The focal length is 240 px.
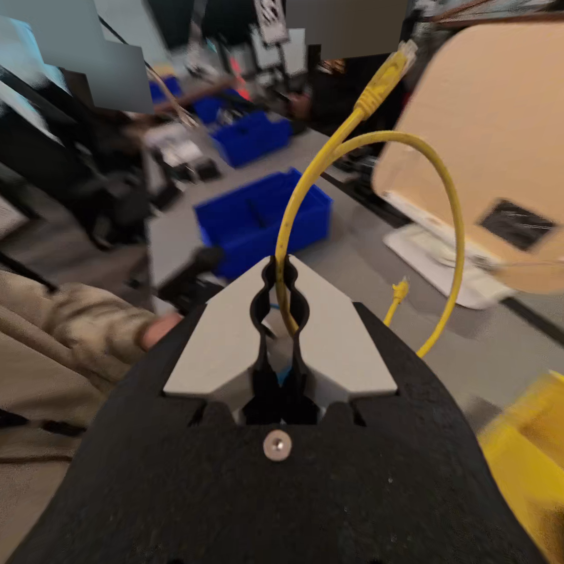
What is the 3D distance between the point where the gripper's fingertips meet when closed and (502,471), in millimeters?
369

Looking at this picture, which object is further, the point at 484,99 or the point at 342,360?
the point at 484,99

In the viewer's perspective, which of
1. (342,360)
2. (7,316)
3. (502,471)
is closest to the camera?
(342,360)

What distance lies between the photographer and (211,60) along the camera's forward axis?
3.189 metres

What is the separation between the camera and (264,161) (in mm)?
949

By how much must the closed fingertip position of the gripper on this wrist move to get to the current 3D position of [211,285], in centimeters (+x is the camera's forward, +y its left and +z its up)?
(20.8, 10.7, -2.0)

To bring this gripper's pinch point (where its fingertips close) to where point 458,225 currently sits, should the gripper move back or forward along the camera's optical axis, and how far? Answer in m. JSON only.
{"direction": "forward", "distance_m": 0.034}

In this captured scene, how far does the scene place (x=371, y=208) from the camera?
0.618 meters

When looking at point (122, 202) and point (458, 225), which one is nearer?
point (458, 225)

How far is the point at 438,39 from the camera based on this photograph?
2.270m

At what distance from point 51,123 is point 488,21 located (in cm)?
304.3

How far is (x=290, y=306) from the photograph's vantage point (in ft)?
0.363

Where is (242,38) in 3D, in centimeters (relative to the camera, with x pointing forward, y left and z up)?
(294.2, 49.5, 303.0)

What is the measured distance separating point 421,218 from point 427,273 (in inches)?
5.47

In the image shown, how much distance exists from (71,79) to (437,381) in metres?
2.545

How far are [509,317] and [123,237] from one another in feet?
5.078

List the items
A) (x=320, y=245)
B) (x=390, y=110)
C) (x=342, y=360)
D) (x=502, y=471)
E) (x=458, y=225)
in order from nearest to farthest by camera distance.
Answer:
(x=342, y=360)
(x=458, y=225)
(x=502, y=471)
(x=320, y=245)
(x=390, y=110)

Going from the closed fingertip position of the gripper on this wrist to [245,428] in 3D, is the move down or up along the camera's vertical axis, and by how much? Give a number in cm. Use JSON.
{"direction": "down", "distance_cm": 4.8}

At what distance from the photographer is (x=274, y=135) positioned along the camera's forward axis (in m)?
0.961

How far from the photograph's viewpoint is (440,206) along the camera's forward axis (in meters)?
0.362

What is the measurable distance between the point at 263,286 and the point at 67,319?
41.9 centimetres

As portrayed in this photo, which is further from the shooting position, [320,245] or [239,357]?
[320,245]

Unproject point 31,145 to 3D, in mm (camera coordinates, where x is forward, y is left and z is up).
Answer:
(1077, 1139, 620)

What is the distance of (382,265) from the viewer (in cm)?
49.7

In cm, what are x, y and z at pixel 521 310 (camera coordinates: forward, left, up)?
(38.4, -38.9, -4.6)

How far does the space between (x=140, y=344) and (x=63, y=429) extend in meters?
0.136

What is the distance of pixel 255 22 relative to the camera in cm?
287.9
